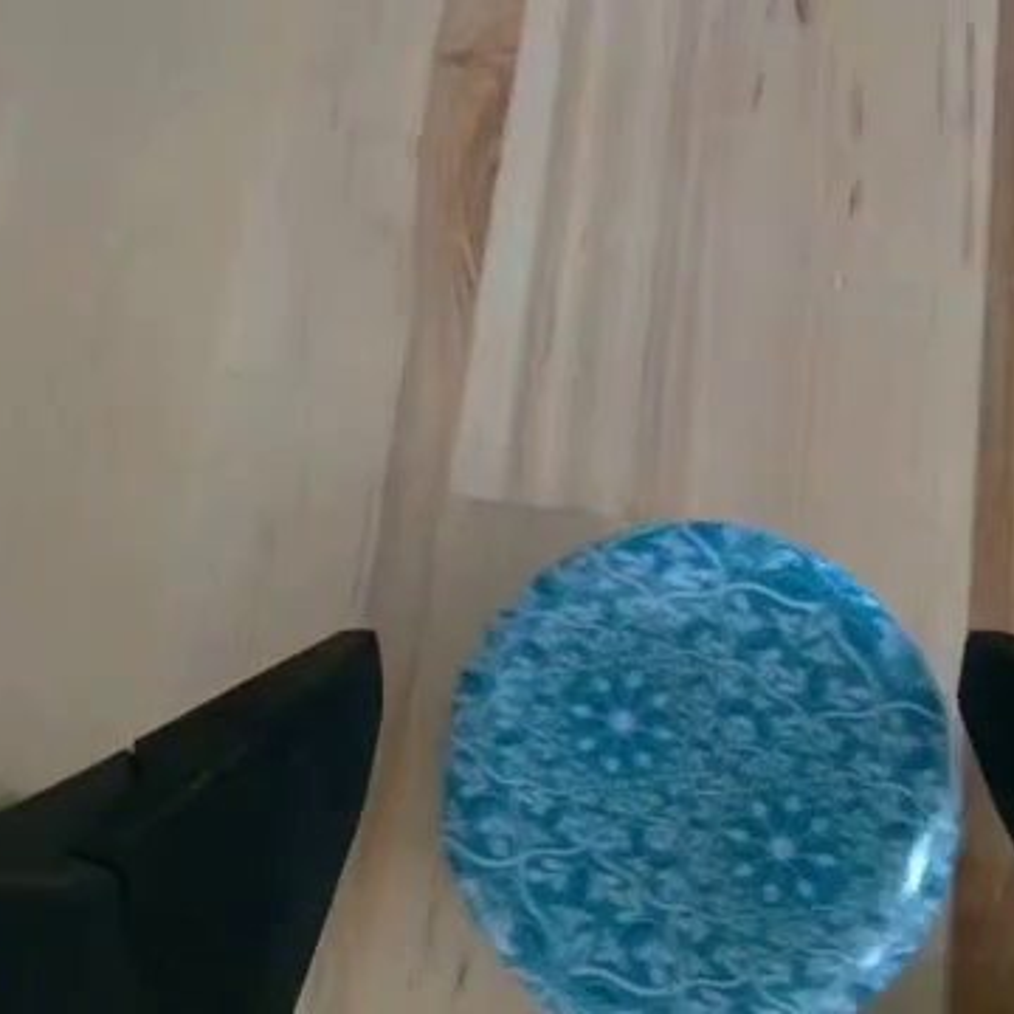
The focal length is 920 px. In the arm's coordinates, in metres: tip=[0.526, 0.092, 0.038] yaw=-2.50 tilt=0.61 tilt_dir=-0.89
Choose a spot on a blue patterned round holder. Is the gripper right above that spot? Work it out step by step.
Blue patterned round holder: at (699, 761)
Spot straight below the gripper: (687, 666)
Offset right in the picture ≈ 0.000 m
Offset up in the picture ≈ -0.011 m
Picture right, in the arm's axes = (cos(yaw), sin(yaw)) = (cos(-2.50), sin(-2.50)) = (-0.801, -0.598)
Picture up, in the arm's axes = (-sin(yaw), cos(yaw)) = (0.598, -0.801)
Move = offset right * picture right + offset up * picture up = 0.000 * (-0.801, -0.598) + (-0.011) * (0.598, -0.801) = (-0.007, 0.009) m
Target = tip + move = (0.526, 0.092) + (-0.007, 0.009) = (0.519, 0.101) m
Length of the move = sqrt((-0.007)^2 + 0.009^2) = 0.011 m
Lined up (within 0.02 m)? 0.011 < 0.02, so yes
